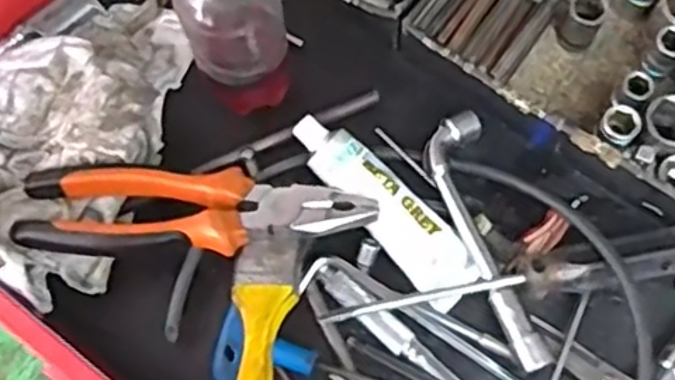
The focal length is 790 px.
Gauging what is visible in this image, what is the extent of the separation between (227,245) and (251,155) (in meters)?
0.072

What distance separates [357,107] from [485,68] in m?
0.084

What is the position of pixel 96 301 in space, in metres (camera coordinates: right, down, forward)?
(-0.139, 0.065, 0.455)

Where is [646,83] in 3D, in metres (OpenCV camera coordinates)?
(0.182, -0.063, 0.461)

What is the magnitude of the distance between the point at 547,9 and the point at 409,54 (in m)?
0.093

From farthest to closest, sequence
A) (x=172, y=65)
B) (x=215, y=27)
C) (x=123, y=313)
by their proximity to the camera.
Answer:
1. (x=172, y=65)
2. (x=123, y=313)
3. (x=215, y=27)

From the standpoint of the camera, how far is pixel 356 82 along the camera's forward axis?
0.503 meters

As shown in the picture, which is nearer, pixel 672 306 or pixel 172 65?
pixel 672 306

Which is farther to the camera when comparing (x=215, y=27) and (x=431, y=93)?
(x=431, y=93)

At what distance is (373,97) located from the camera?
19.70 inches

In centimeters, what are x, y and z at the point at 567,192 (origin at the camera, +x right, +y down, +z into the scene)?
(14.2, 0.1, 48.3)

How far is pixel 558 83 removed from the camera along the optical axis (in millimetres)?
502

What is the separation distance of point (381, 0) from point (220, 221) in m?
0.182

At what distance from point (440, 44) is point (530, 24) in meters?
0.070

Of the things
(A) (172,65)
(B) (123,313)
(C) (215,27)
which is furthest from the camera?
(A) (172,65)

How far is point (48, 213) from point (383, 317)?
199mm

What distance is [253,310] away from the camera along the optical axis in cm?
41.5

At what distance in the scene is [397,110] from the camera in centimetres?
50.1

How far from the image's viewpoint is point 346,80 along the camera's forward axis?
1.651 ft

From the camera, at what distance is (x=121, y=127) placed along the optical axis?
44.8cm

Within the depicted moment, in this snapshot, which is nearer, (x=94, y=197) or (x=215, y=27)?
(x=215, y=27)

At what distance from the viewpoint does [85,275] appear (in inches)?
17.82

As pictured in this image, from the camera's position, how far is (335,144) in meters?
0.449
